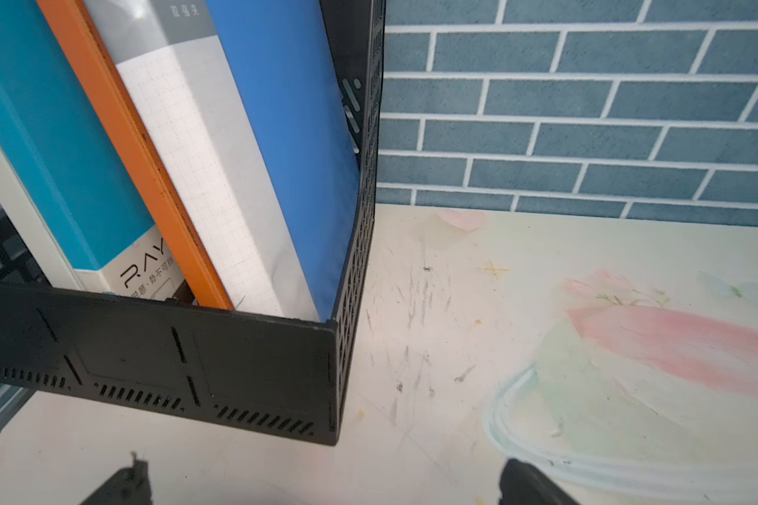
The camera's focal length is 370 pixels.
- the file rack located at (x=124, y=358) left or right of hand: Left.
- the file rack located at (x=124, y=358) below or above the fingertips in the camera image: Above.
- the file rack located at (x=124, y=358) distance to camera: 223 mm.
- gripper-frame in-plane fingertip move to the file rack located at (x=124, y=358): Left 119 mm; down 64 mm.
